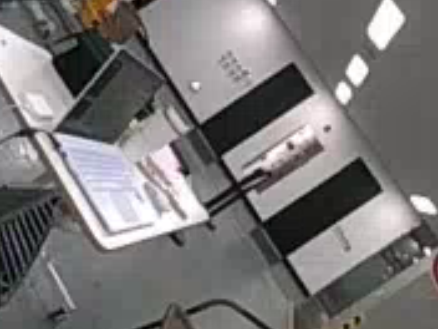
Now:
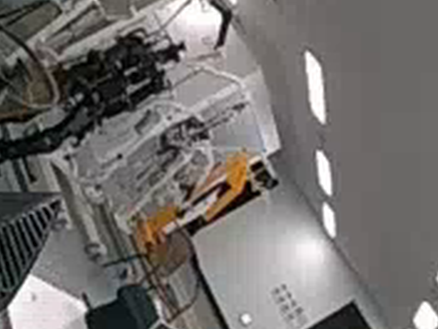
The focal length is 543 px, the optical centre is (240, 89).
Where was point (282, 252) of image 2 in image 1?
[226, 23]
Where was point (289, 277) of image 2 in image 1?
[234, 45]
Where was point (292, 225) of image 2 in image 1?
out of view
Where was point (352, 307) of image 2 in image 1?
[291, 68]
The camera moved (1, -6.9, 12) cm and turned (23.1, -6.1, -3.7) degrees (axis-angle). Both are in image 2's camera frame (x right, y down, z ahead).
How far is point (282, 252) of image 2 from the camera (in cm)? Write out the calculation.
In image 1: (226, 23)
Lens distortion: small
Without the rotation = (226, 23) rotated by (-23.1, 6.1, 3.7) degrees = (282, 248)
Shift in y = 248 - 252 = -4 px, too small to triangulate
Depth by eye ≈ 830.4 cm
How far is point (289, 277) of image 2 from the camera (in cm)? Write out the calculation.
In image 1: (234, 45)
Lens distortion: small
Without the rotation = (234, 45) rotated by (-23.1, 6.1, 3.7) degrees = (290, 272)
Shift in y = 272 - 277 = -5 px, too small to triangulate
Depth by eye ≈ 821.3 cm
